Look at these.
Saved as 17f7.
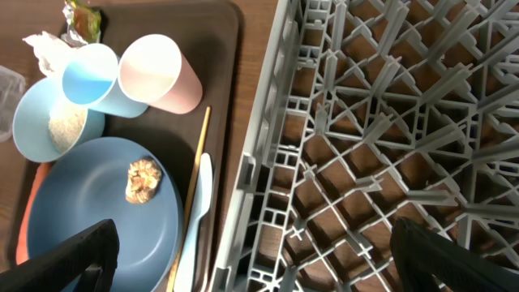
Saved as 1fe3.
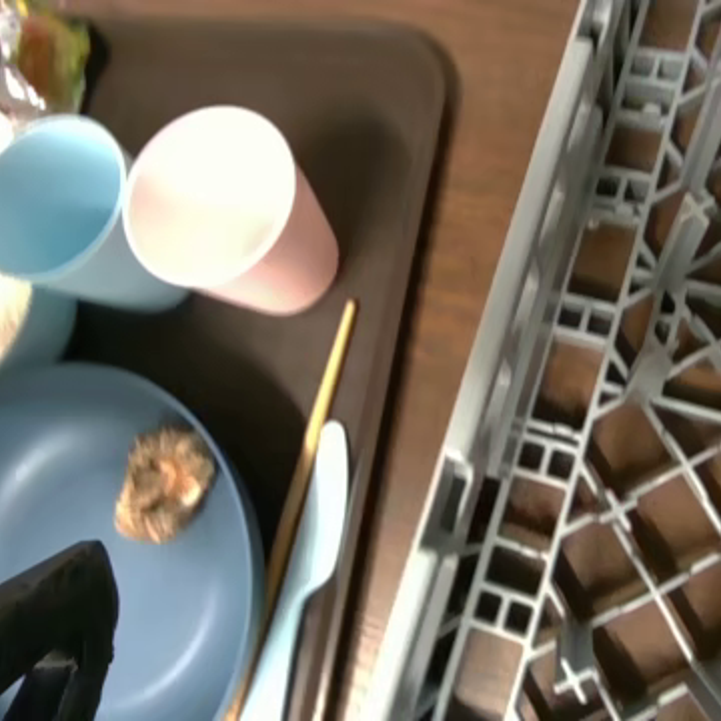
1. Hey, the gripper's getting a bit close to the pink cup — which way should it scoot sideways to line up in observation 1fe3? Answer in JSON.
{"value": "left"}
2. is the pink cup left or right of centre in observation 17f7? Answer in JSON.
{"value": "left"}
